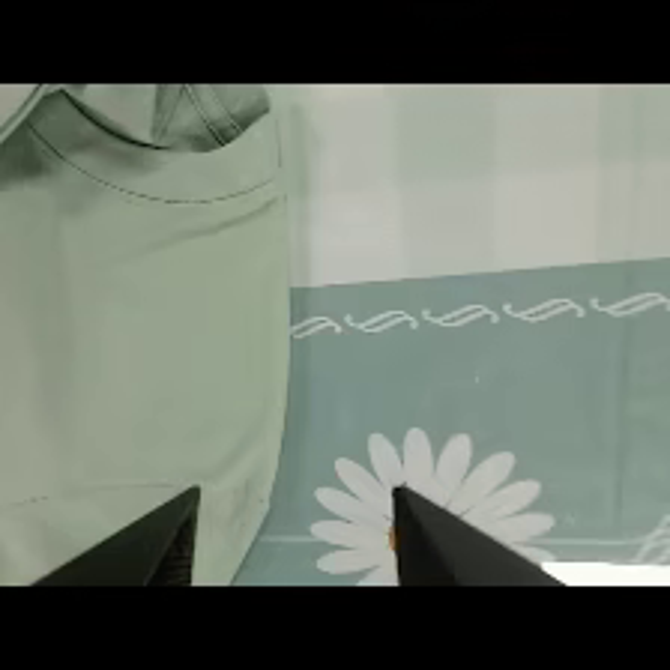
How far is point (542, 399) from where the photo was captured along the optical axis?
327 millimetres

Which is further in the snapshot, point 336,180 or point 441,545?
point 336,180

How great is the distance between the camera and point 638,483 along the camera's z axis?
0.33 metres

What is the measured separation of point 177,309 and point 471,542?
0.767 feet

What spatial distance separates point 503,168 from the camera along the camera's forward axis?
0.30 meters

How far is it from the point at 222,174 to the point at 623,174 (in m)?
0.17

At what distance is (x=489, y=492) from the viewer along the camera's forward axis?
0.35 metres

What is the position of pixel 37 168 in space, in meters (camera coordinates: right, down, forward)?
(-0.127, -0.102, 0.343)

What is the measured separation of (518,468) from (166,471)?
0.623 ft

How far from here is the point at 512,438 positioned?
0.34m

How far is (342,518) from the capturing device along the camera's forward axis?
37.3 centimetres

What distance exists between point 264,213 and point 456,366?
118 mm

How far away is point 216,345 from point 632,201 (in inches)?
7.96

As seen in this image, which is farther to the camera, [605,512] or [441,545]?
[605,512]

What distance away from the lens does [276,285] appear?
1.106 feet

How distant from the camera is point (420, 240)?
1.032 ft

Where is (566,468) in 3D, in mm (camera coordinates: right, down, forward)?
(135, 47, 336)

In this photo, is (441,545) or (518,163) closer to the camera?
(441,545)

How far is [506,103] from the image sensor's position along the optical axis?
0.942 ft

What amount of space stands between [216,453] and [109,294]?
103mm

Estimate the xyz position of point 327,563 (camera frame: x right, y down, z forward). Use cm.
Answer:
(2.1, 10.7, 38.4)
